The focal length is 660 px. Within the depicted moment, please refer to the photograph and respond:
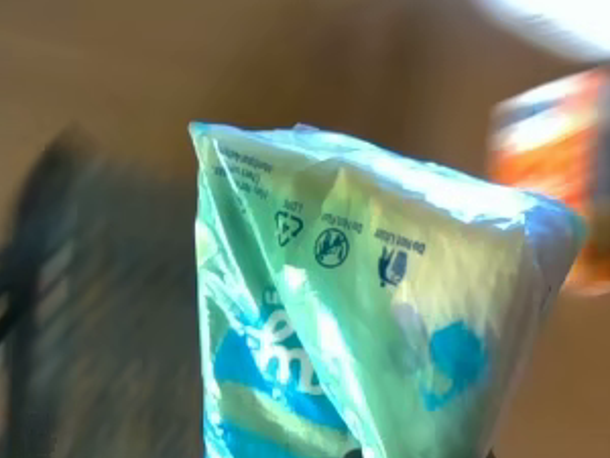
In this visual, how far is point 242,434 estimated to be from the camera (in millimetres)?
109

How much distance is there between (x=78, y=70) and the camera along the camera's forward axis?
0.93 meters

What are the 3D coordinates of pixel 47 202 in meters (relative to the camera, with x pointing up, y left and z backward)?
(0.023, 0.230, -0.637)

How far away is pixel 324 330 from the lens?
3.41 inches

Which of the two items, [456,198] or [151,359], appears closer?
[456,198]

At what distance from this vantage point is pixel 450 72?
41.0 centimetres

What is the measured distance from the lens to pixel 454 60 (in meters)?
0.41

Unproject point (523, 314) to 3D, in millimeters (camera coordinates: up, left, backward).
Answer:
(-11, -27, -78)

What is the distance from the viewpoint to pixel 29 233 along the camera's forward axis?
0.62 meters

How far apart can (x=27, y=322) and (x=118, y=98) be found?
0.40 metres

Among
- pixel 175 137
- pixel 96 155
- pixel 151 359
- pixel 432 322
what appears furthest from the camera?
pixel 175 137

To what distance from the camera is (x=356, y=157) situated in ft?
0.32

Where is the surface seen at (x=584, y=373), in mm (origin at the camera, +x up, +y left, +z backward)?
(-54, -104, -232)

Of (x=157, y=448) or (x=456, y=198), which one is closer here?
(x=456, y=198)

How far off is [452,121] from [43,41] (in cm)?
70.1

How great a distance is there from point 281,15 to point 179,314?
1.560 ft

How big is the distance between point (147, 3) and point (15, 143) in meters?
0.26

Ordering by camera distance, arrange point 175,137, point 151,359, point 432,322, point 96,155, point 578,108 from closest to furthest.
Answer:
point 432,322 < point 578,108 < point 151,359 < point 96,155 < point 175,137

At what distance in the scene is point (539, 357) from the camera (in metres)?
0.26

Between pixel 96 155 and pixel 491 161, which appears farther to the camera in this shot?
pixel 96 155

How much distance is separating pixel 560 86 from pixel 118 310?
0.52m

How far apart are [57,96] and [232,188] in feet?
2.97

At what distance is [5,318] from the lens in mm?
595
